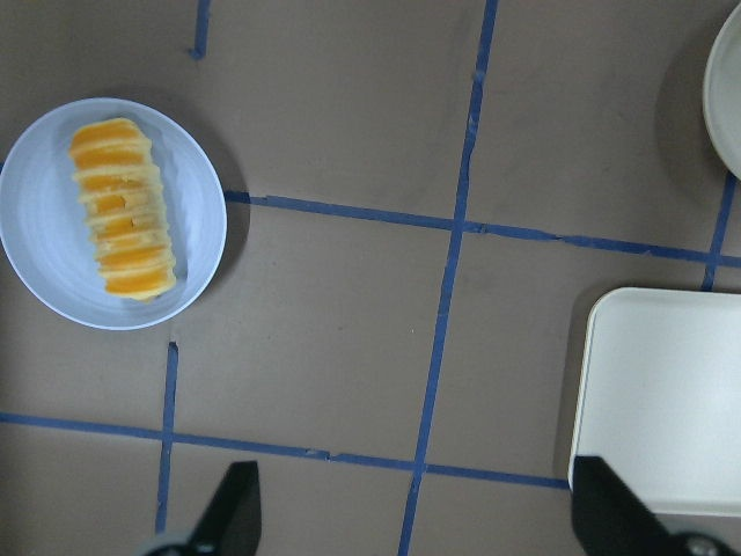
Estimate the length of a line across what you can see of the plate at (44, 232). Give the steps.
Real size ≈ 19.9 cm
Edge pixels: (113, 99), (113, 329)
Apparent size = 329 - 99 = 230 px
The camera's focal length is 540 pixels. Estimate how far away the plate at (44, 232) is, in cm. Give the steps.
Distance from the camera = focal length × real size / apparent size = 540 × 19.9 / 230 = 46.7 cm
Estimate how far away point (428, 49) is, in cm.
46.4
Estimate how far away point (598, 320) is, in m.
0.500
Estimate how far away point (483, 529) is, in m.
0.537
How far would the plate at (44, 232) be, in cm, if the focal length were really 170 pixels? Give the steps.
Distance from the camera = focal length × real size / apparent size = 170 × 19.9 / 230 = 14.7 cm
